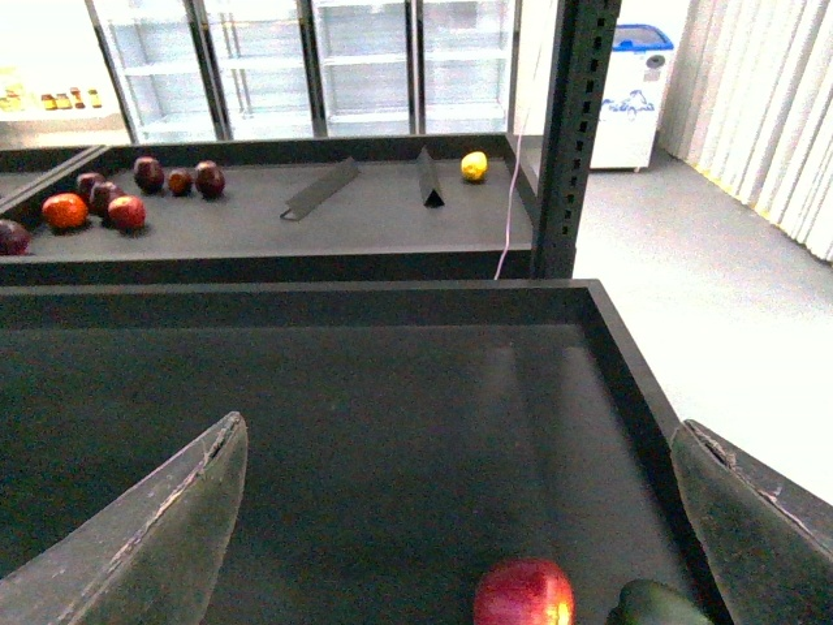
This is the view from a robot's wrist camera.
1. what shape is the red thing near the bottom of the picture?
round, like a ball
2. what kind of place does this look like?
a mostly empty grocery store
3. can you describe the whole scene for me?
it looks like a shop with big black display bins that are mostly empty, with a round red item and a dark green one close to the camera. farther back there are some red and dark purple fruits or veggies and a single yellow one. behind that are empty glass-front fridges, some jars on the left and a white chest freezer on the right.
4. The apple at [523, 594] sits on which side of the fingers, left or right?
right
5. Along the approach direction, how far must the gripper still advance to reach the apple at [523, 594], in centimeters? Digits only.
17
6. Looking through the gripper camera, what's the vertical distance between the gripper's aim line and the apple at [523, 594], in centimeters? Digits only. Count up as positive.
-32
